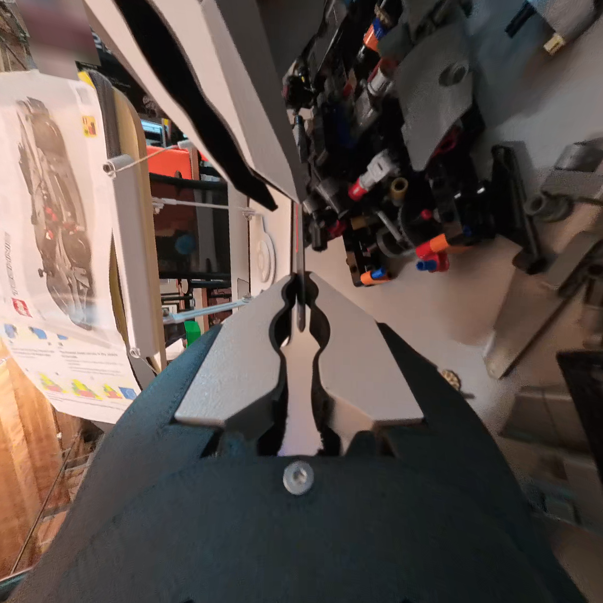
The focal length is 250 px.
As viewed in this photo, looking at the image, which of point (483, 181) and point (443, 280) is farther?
point (443, 280)

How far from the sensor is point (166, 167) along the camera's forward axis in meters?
1.497

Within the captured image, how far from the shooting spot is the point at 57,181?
0.259 meters

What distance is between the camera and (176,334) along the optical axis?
8.477ft

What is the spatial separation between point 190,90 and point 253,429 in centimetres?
12.7

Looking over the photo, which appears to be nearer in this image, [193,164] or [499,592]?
[499,592]

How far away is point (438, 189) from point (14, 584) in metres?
1.207

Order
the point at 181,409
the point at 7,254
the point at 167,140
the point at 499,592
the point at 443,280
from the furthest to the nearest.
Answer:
the point at 167,140 > the point at 7,254 > the point at 443,280 > the point at 181,409 > the point at 499,592

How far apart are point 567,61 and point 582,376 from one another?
0.372 feet

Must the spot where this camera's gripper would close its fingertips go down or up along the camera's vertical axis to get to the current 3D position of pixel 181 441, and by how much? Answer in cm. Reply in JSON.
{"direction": "down", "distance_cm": 4.8}

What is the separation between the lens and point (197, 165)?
1525 mm

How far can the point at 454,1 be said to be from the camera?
10.8 centimetres

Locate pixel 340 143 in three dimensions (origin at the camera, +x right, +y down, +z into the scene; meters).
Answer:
(0.020, -0.080, 0.128)

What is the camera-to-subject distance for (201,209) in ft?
4.042

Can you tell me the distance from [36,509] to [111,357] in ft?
21.899

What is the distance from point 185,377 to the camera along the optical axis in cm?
7.4

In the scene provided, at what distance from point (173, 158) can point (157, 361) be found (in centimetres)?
161.8

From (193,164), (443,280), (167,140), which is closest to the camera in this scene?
(443,280)

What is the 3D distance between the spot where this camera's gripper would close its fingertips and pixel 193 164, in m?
1.692

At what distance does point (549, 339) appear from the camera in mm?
104

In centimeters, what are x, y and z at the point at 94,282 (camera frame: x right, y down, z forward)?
(-21.8, -2.0, 26.6)

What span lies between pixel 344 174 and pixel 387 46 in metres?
0.056

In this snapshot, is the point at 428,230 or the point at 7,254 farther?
the point at 7,254

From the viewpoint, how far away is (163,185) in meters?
1.122

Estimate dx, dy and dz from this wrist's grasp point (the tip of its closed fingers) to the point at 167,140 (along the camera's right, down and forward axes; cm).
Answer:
(-171.7, -204.9, 309.9)

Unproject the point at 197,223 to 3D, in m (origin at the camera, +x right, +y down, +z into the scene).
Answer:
(-0.507, -0.381, 1.231)

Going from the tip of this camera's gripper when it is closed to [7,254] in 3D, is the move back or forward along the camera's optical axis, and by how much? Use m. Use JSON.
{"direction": "forward", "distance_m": 0.151}
